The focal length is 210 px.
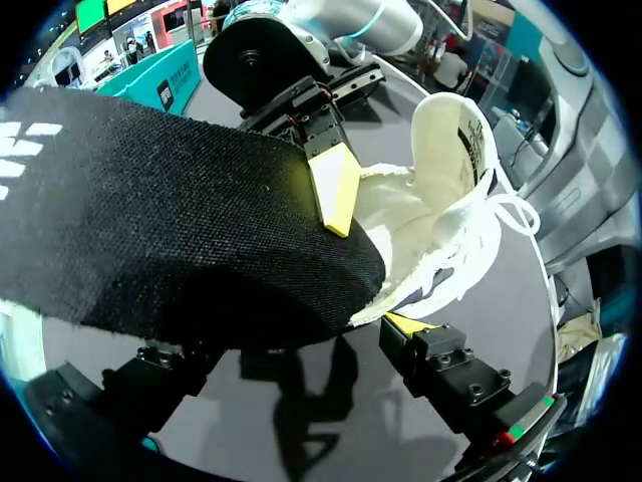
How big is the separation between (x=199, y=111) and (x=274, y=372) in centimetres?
44.6

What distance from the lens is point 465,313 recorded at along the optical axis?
7.19 inches

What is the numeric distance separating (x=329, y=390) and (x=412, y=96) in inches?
23.39

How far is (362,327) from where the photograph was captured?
0.177 meters

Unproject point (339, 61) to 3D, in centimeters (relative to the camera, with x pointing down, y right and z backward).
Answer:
(-51.6, 7.1, -44.9)

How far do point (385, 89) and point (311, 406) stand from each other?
59.1cm

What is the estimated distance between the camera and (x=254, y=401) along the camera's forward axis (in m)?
0.141

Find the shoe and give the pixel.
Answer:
[445,192]

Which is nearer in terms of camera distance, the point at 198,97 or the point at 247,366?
the point at 247,366

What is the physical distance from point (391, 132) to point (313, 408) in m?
0.388

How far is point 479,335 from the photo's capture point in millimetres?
171

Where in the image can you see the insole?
(172,230)

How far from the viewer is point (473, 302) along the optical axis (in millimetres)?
188

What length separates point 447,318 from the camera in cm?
18.1

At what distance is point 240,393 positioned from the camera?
14.3 cm

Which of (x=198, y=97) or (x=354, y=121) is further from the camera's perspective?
(x=198, y=97)

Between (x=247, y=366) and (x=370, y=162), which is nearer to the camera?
(x=247, y=366)

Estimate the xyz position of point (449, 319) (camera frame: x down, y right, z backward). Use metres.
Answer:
(0.083, 0.142, -0.180)

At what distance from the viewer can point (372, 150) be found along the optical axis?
27.9 centimetres
